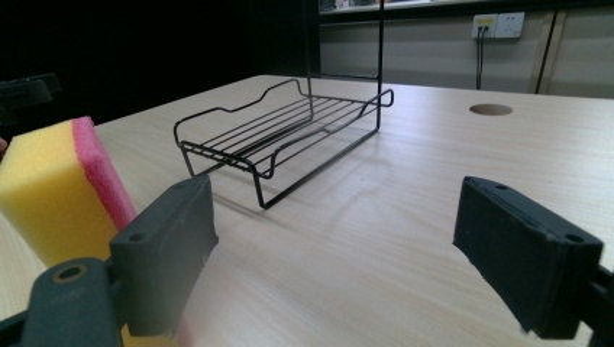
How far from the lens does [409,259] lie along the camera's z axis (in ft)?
0.651

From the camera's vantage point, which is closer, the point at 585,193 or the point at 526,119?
the point at 585,193

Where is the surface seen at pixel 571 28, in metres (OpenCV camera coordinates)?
(0.910, -0.499, 1.075)

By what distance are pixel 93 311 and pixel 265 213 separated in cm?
21.0

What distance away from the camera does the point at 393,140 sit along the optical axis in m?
0.355

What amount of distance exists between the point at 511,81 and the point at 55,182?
1.501m

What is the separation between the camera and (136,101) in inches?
38.00

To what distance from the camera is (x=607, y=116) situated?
13.57 inches

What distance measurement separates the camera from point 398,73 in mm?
1519

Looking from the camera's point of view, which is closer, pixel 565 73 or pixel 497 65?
pixel 565 73

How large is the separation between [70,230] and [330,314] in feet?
0.416

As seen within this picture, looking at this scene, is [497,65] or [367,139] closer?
[367,139]

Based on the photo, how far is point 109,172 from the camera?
117 mm

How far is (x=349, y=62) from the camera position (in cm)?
164.9

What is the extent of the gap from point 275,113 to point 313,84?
0.565 ft

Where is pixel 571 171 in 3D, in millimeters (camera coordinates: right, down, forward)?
(223, -1, 262)

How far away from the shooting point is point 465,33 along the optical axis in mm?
1273

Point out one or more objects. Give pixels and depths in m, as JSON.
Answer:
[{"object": "rack", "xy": [283, 133], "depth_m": 0.404}, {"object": "sponge", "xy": [49, 188], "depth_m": 0.104}]
